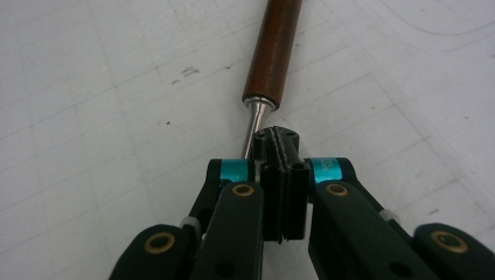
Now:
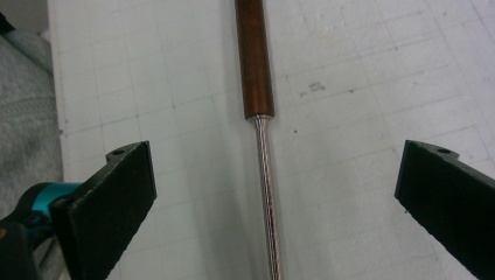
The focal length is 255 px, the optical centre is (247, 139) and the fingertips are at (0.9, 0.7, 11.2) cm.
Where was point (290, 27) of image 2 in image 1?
[159, 20]
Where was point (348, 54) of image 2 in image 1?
[221, 32]
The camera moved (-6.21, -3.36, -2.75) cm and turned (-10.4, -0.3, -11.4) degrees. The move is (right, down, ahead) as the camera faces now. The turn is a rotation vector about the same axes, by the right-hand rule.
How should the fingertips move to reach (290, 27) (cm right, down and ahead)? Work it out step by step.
Same point in image 1: (159, 20)
Lens distortion: small
Without the rotation = (159, 20) rotated by (10.4, 0.3, 11.4) degrees = (183, -59)
Shift in x = 183 − 290 = -107 px
Pixels from centre = 183 − 247 = -64 px
Depth = (focal length × move right − pixels from centre × move ahead) ÷ shift = (255 × (-6.21) − (-64) × (-2.75)) ÷ (-107) = (-1583.55 − 176) ÷ (-107) = -1759.55 ÷ (-107) = 16.4 cm
Right of the camera = (x − centre x) × depth ÷ focal length = (290 − 247) × 16.4 ÷ 255 = 2.8 cm
Down from the camera = (y − centre y) × depth ÷ focal length = (27 − 139) × 16.4 ÷ 255 = -7.2 cm
From the fingertips = (right, down, depth) − fingertips = (2.8, -7.2, 16.4) − (0.9, 0.7, 11.2) = (1.9, -7.9, 5.2) cm
Between the fingers? no
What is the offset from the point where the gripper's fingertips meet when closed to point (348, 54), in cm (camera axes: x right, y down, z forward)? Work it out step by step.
Same point in image 1: (221, 32)
Lens distortion: small
Without the rotation = (221, 32) rotated by (10.4, 0.3, 11.4) degrees = (249, -31)
Shift in x = 249 − 348 = -99 px
Pixels from centre = 249 − 247 = 2 px
Depth = (focal length × move right − pixels from centre × move ahead) ÷ shift = (255 × (-6.21) − 2 × (-2.75)) ÷ (-99) = (-1583.55 − (-5.5)) ÷ (-99) = -1578.05 ÷ (-99) = 15.9 cm
Right of the camera = (x − centre x) × depth ÷ focal length = (348 − 247) × 15.9 ÷ 255 = 6.3 cm
Down from the camera = (y − centre y) × depth ÷ focal length = (54 − 139) × 15.9 ÷ 255 = -5.3 cm
From the fingertips = (right, down, depth) − fingertips = (6.3, -5.3, 15.9) − (0.9, 0.7, 11.2) = (5.4, -6.0, 4.7) cm
Between the fingers? no
